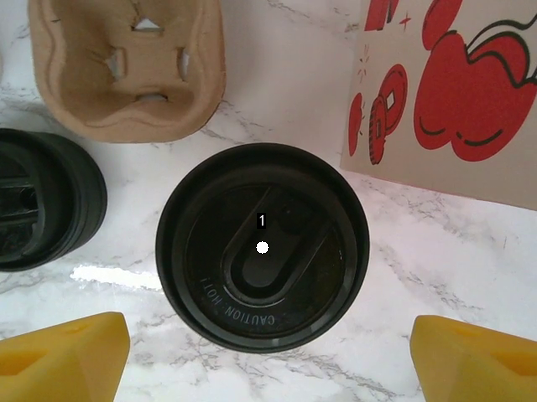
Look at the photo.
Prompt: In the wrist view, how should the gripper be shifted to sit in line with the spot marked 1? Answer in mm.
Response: Left by 3 millimeters, up by 6 millimeters.

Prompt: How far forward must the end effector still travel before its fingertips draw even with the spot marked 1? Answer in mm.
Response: 34 millimeters.

